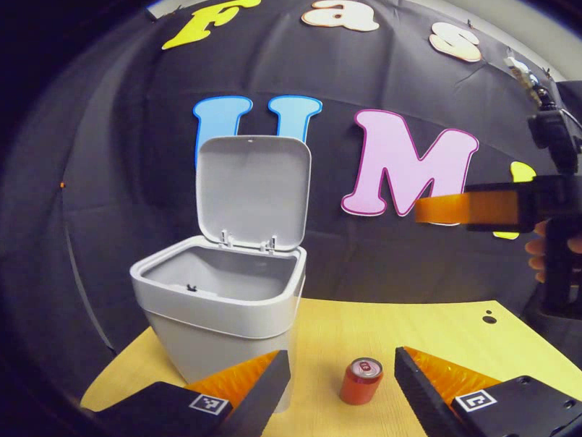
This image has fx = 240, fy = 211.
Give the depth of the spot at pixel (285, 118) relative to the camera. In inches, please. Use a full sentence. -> The z-distance from the camera to the spot at pixel (285, 118) is 20.5 in.
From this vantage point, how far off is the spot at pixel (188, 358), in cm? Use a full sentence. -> The depth of the spot at pixel (188, 358) is 24.4 cm.
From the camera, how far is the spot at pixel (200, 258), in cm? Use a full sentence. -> The distance between the lens and the spot at pixel (200, 258) is 39.8 cm.
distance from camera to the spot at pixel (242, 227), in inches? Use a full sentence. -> The spot at pixel (242, 227) has a depth from the camera of 15.3 in.
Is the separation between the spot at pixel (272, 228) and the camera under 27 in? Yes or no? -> Yes.
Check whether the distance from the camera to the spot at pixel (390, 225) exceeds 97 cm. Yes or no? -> No.
